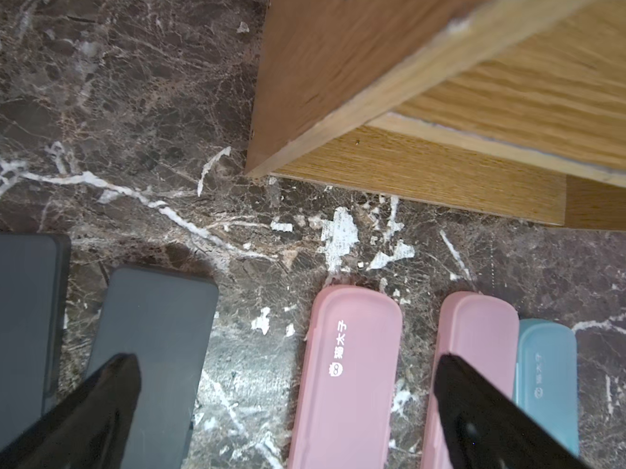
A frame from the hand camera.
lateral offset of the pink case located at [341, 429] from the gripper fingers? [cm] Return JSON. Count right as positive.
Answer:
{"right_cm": 4.1}
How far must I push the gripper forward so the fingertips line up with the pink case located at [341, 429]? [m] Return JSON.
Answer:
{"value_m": 0.073}
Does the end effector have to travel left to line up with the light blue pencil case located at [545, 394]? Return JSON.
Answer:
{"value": false}
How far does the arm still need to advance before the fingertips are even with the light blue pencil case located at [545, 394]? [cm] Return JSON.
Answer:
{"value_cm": 11.8}
